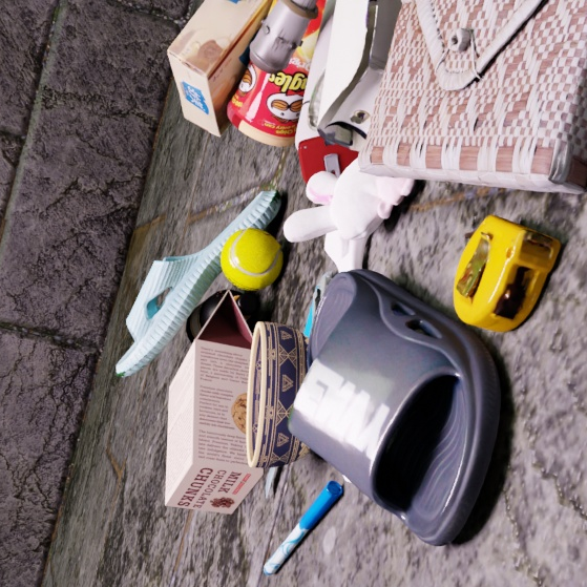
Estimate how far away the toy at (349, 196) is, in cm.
73.5
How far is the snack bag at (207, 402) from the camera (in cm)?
97.5
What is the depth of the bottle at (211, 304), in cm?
107.6
